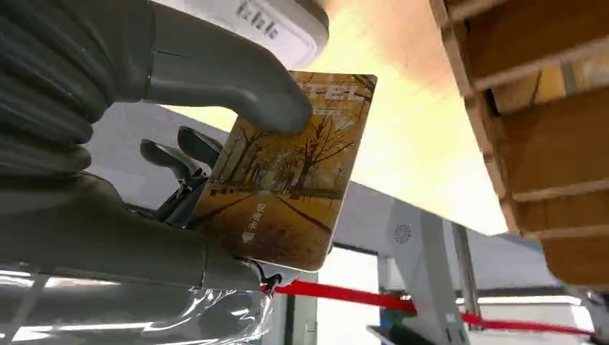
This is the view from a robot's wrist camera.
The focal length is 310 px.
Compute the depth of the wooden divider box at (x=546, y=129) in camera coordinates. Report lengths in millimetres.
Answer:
Maybe 127 millimetres.
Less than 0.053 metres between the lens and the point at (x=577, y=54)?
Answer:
no
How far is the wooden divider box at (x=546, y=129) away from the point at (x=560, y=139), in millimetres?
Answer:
Just about 7 millimetres.
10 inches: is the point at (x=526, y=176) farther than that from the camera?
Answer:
no
